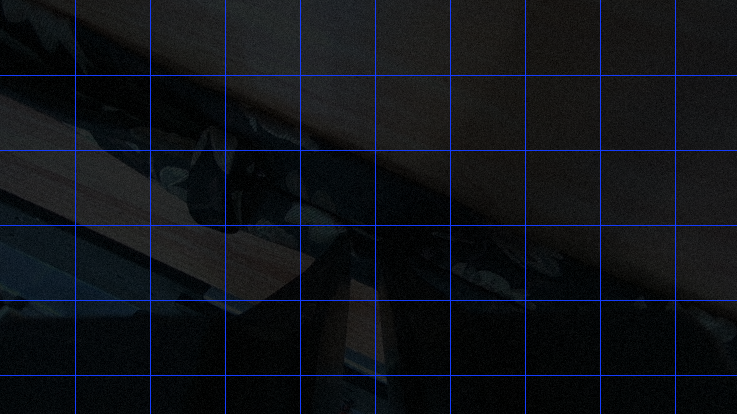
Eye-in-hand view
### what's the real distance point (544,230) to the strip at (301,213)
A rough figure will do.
My estimate is 8 centimeters.

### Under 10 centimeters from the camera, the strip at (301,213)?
No.

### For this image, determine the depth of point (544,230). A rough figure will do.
Roughly 11 centimeters.

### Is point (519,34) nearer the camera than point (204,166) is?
Yes.

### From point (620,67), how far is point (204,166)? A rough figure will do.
roughly 12 centimeters

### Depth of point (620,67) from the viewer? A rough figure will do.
That's 8 centimeters.

